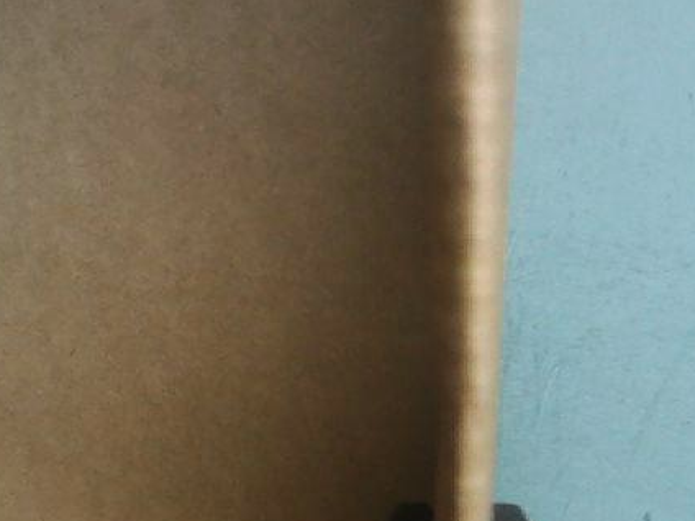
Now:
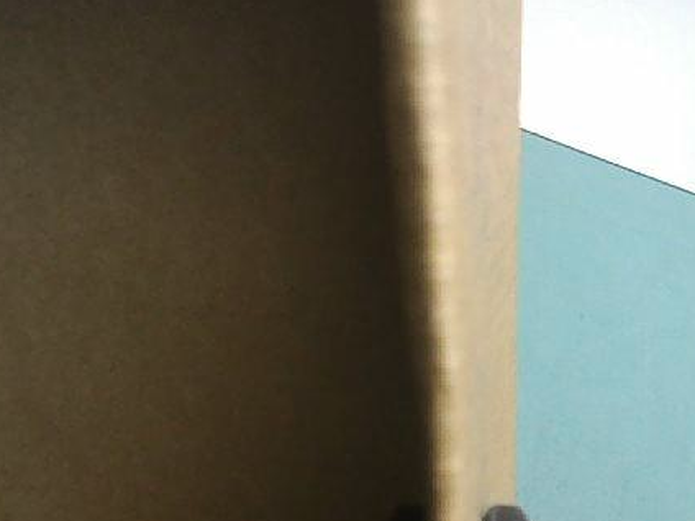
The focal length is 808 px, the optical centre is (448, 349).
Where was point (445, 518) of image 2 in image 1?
moved
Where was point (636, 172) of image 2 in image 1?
out of view
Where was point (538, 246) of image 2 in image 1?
out of view
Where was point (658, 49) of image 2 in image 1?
out of view
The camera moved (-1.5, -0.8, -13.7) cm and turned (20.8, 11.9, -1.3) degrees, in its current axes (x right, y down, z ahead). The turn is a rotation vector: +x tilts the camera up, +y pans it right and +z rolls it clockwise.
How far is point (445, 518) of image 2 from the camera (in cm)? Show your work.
Match in image 1: it moved, so can't triangulate
Depth ≈ 8.5 cm
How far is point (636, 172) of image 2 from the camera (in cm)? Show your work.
Match in image 1: out of view, so can't triangulate
Depth ≈ 60.7 cm
